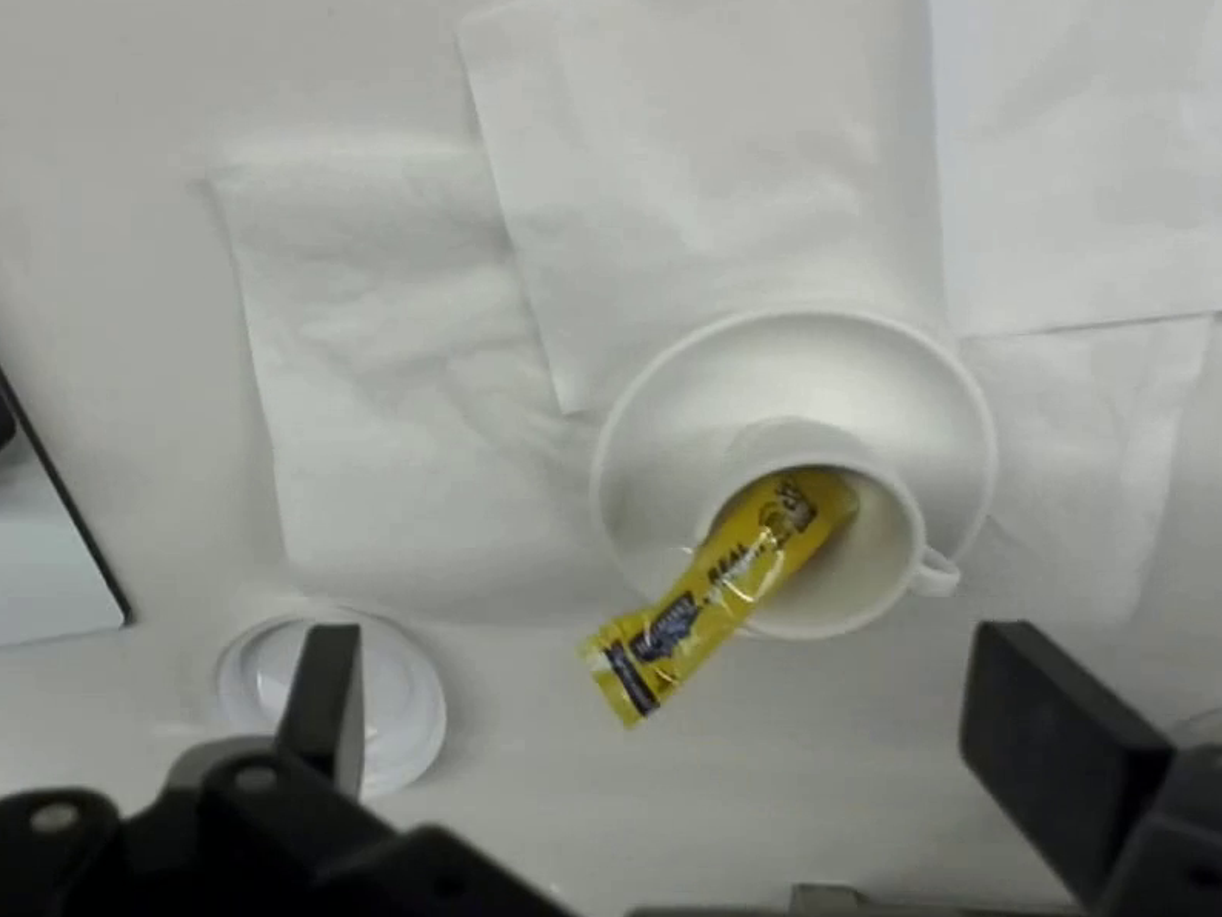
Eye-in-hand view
Question: How long is the yellow packet physically? Give it in inches. Round it.
Answer: approximately 4 inches

Question: What's the depth of the small white mug in this frame? Give it in inches. Round it.
Answer: approximately 13 inches

Question: will need to grip the yellow packet, how wide is it
Give it in inches. Round it.
Answer: approximately 1 inch

Question: The yellow packet at (697, 613) to the small white mug at (859, 580), how far? Give it in inches. Round it.
Answer: approximately 2 inches

Question: Estimate how far from the lens the white plate is. Give it in inches. Round it.
Answer: approximately 13 inches

